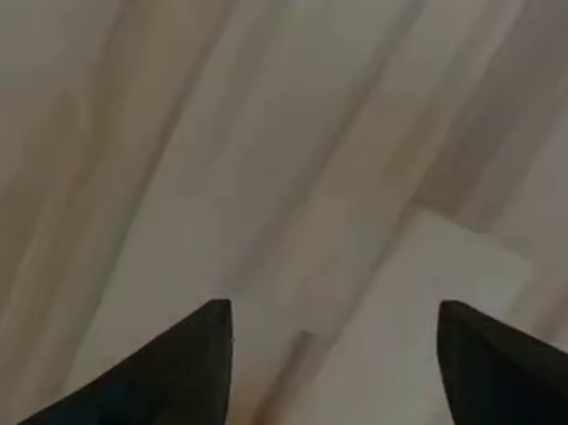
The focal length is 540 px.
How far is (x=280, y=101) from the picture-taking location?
0.486 feet

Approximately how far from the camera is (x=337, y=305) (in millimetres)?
166

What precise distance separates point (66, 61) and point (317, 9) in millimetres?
67

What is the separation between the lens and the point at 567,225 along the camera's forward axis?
6.22 inches

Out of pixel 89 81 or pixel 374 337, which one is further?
pixel 374 337

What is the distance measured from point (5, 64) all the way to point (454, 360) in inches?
5.23

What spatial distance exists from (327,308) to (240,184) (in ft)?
0.154

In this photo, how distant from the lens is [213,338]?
86 millimetres

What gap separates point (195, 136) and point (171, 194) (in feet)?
0.060

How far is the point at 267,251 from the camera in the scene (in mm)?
161

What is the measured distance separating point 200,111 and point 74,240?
54 mm

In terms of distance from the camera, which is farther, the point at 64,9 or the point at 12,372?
the point at 12,372

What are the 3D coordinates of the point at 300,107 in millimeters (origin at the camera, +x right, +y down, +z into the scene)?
(5, -28, 148)

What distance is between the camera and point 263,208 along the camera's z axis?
15.7 centimetres

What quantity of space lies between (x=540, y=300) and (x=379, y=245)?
54mm

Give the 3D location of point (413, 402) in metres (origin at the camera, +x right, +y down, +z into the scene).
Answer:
(0.043, 0.063, 0.176)

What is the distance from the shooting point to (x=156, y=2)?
14.1 centimetres

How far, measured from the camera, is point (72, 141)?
0.151 m

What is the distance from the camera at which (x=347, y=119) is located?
149mm

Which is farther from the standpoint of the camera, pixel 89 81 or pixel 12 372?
pixel 12 372

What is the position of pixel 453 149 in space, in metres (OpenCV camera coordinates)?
(0.047, -0.017, 0.152)
